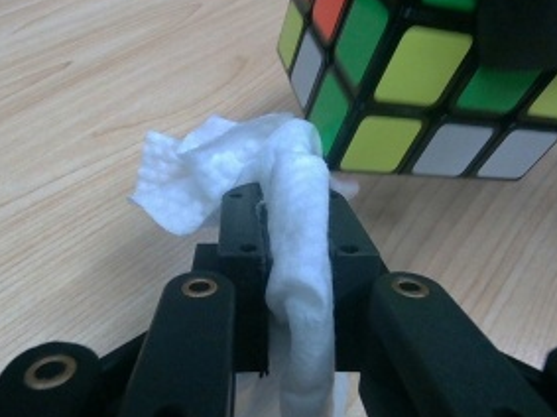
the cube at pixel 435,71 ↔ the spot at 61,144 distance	16cm
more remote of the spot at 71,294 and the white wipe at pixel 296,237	the spot at 71,294
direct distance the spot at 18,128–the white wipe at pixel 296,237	17cm
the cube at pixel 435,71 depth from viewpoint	8cm
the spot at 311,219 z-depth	8cm
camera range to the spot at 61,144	18cm
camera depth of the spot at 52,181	17cm
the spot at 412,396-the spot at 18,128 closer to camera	the spot at 412,396
